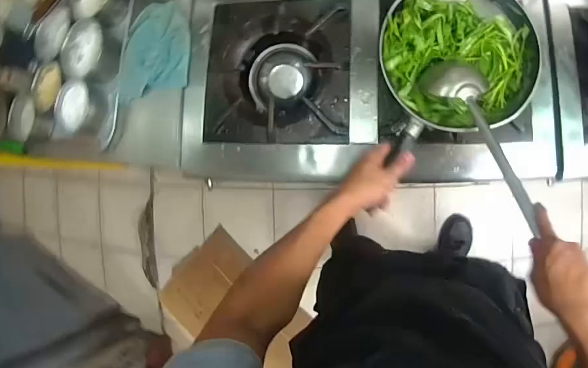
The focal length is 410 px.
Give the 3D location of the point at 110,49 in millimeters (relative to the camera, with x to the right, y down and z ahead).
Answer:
(-429, -279, 812)

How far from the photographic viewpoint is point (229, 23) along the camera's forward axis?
0.79 m

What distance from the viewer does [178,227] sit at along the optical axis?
1646 mm

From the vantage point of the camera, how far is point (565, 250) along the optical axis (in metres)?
0.41

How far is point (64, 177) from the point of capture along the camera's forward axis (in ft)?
5.77

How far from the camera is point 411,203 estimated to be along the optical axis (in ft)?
4.67

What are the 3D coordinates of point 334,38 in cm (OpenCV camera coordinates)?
(7.5, -28.4, 75.3)

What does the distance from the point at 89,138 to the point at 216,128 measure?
36.5cm

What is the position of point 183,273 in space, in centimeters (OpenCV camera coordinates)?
(-47.0, 38.3, 163.0)

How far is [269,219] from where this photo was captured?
158.2 centimetres

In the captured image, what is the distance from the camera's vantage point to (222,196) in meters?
1.56

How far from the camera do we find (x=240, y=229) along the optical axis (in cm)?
161.6

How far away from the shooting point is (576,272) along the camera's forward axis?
0.39 m
